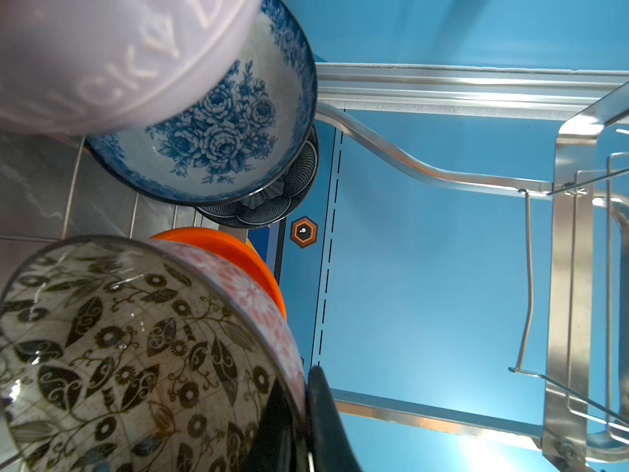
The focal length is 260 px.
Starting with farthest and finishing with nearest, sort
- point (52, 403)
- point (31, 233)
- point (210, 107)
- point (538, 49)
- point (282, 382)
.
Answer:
point (538, 49)
point (210, 107)
point (31, 233)
point (52, 403)
point (282, 382)

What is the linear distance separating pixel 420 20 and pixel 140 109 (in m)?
0.36

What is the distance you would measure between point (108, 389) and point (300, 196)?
0.16m

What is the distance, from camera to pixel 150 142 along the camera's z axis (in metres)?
0.15

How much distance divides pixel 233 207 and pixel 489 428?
0.906ft

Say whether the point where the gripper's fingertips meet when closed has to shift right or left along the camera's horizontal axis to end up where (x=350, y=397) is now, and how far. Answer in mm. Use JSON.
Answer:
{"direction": "right", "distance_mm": 36}

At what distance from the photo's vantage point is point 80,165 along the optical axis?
152 mm

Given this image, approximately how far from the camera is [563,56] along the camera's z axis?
343mm

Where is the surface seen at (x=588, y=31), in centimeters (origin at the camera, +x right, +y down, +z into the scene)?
(30.3, -21.1, 30.6)

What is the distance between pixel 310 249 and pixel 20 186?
0.33 metres

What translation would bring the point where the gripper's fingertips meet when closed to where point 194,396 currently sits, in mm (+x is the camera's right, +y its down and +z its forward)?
(-48, 15, 16)

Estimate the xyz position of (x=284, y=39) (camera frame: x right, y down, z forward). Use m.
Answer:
(-0.017, -0.101, 0.144)

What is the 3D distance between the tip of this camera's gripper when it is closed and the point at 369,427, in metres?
0.39

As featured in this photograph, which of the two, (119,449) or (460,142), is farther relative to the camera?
(460,142)

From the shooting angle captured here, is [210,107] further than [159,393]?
Yes

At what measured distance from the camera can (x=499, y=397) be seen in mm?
393

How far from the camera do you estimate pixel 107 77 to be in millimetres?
49

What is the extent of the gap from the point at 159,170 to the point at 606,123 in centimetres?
33.6

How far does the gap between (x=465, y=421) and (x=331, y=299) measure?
218mm

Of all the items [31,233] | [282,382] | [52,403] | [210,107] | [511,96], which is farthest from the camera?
[511,96]

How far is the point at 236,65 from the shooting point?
169mm

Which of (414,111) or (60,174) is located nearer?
(60,174)

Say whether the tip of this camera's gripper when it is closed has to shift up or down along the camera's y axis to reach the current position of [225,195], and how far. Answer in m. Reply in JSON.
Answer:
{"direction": "up", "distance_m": 0.068}

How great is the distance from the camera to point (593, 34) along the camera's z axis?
1.016 feet

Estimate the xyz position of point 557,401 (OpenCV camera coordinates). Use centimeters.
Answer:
(18.9, 12.0, 22.0)

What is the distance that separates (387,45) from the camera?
0.35 metres

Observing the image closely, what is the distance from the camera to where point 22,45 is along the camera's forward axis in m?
0.04
